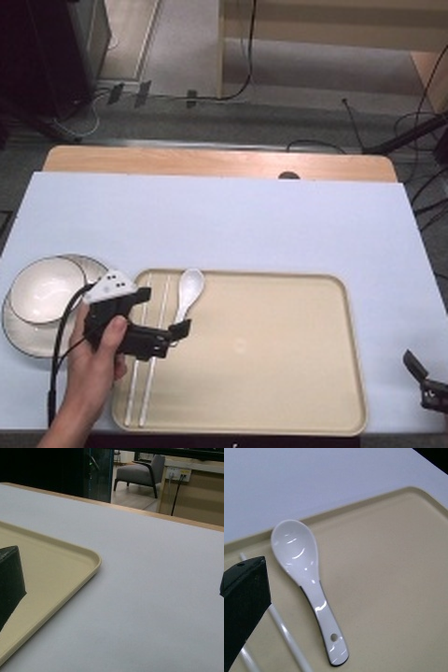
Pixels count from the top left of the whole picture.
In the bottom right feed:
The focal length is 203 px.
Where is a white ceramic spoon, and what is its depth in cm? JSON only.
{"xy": [304, 570], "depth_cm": 18.4}
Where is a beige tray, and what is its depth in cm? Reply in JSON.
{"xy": [412, 564], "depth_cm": 25.2}
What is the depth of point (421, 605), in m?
0.22
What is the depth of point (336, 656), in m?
0.16
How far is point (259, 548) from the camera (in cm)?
19.1
